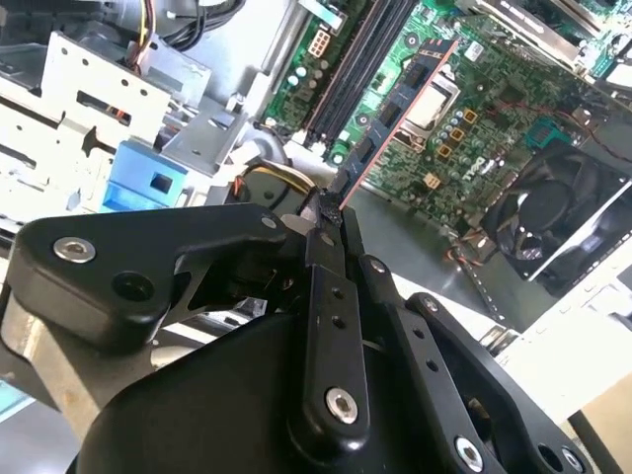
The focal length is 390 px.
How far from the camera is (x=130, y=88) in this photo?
203 millimetres

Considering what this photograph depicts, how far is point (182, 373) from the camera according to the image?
6.3cm

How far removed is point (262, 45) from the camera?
0.340m

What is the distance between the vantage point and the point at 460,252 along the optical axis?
1.220 feet

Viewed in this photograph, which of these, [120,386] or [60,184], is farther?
[60,184]

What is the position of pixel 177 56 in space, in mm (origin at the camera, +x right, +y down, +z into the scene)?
(-103, -134, 289)

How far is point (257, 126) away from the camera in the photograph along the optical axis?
0.358m

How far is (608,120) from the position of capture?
12.16 inches

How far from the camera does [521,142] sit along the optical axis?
37.1cm

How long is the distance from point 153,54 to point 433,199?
0.931 ft

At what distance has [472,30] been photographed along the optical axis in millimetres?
317

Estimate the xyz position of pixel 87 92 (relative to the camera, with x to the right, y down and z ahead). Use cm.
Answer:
(-12.0, -7.6, 20.3)

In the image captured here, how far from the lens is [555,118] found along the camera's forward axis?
0.349 m

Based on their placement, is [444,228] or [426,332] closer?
[426,332]

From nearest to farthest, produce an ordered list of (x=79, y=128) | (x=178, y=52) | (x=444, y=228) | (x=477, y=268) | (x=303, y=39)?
1. (x=79, y=128)
2. (x=178, y=52)
3. (x=303, y=39)
4. (x=477, y=268)
5. (x=444, y=228)

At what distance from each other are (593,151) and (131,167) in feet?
1.094

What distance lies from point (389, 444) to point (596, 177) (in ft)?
0.911

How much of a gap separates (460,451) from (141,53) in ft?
1.040

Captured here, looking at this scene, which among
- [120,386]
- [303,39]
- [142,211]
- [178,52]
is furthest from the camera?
[303,39]

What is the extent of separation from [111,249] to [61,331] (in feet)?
0.054

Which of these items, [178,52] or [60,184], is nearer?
[60,184]

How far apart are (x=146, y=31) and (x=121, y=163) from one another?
0.129m

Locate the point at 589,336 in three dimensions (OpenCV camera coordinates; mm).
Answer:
(367, 134, 517)
